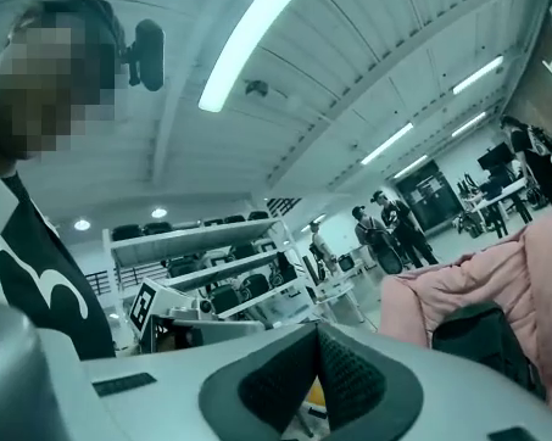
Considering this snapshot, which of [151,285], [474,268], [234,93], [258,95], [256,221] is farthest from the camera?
[256,221]

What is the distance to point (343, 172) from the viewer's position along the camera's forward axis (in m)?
4.235

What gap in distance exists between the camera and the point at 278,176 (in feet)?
11.051

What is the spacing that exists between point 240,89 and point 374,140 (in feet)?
9.744

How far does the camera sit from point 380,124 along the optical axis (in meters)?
2.979

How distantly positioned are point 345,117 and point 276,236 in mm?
2164

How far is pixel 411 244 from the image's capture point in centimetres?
241.5

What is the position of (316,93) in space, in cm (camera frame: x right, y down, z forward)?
(44.8, -165.2, 209.7)

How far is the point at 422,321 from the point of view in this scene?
45.0 centimetres

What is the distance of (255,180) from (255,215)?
3.309 feet

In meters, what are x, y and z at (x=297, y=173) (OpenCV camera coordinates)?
(0.421, -0.946, 3.645)

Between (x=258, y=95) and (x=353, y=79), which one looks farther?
(x=353, y=79)

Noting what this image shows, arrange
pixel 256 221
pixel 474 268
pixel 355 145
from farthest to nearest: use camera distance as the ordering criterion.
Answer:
pixel 355 145 → pixel 256 221 → pixel 474 268

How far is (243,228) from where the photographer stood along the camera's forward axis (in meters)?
2.425

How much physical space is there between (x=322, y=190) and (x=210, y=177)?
2733 mm

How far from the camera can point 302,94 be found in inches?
81.43

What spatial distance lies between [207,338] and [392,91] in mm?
3565

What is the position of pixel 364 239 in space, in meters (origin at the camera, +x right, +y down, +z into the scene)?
(1.422, 0.297, 2.711)

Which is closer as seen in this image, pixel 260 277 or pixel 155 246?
pixel 155 246

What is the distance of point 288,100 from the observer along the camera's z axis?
192.3cm

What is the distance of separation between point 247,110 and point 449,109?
176.17 inches

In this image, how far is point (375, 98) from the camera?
2.330 m

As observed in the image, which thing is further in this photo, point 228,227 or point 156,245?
point 228,227
